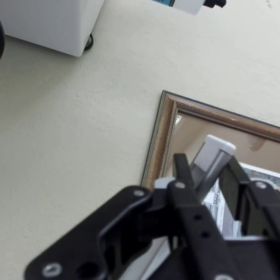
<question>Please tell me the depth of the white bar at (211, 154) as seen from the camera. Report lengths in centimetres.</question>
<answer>Close to 16.0 centimetres.</answer>
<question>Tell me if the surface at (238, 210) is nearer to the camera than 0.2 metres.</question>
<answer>Yes.</answer>
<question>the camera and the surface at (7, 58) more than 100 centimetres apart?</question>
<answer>No.</answer>
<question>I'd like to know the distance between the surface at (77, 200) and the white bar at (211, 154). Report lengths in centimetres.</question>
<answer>My estimate is 35.3 centimetres.</answer>
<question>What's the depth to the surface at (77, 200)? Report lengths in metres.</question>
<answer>0.471 metres, roughly.</answer>
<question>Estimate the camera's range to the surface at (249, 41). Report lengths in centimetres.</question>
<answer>It's roughly 69.1 centimetres from the lens.</answer>
